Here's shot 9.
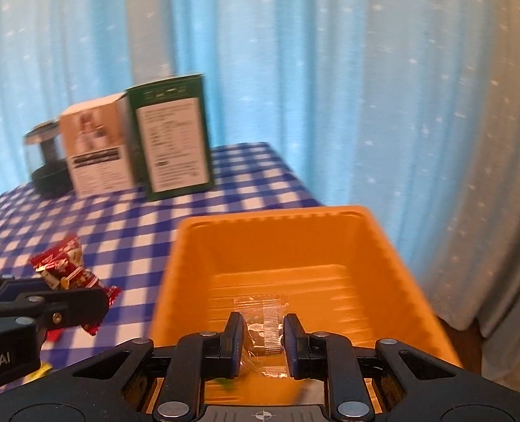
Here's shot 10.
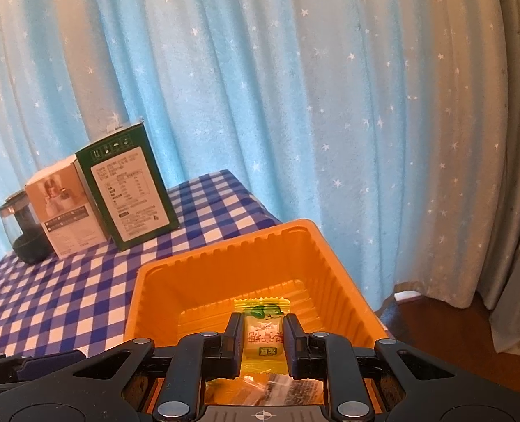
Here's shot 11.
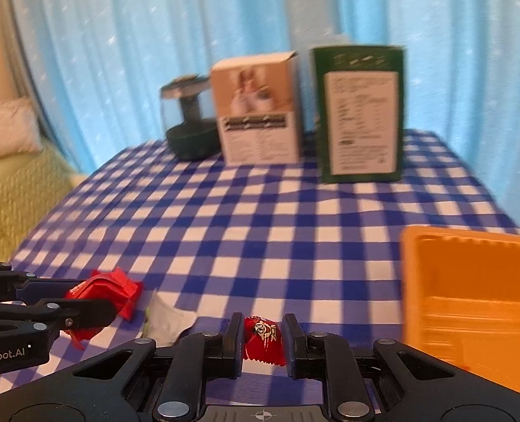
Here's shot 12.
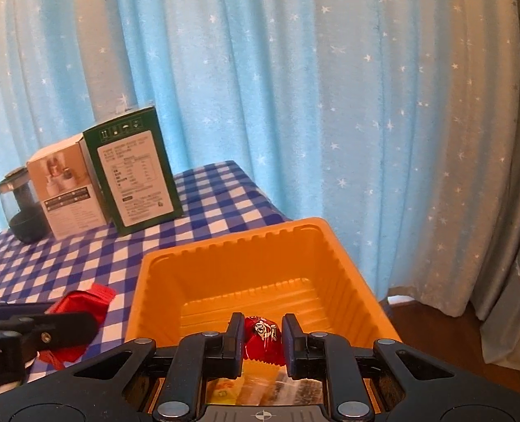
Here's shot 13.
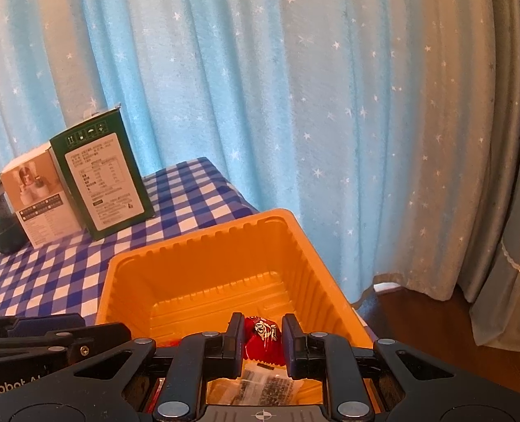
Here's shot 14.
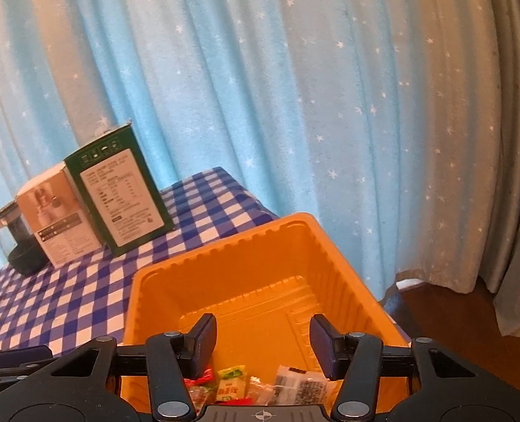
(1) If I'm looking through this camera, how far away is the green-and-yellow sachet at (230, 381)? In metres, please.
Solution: 0.238 m
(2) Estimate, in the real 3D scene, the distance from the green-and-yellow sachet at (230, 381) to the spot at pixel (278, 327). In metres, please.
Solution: 0.084 m
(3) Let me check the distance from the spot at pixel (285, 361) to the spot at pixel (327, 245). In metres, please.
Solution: 0.118 m
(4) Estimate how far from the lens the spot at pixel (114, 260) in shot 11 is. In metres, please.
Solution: 0.382 m
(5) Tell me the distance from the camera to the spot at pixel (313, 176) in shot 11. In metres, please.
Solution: 0.489 m
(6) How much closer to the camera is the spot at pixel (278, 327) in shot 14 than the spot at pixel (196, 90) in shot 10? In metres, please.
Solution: 0.420 m
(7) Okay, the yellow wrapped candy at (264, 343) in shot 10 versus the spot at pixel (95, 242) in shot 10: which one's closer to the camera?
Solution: The yellow wrapped candy at (264, 343) in shot 10
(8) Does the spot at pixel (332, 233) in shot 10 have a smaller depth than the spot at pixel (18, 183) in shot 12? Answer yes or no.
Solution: No
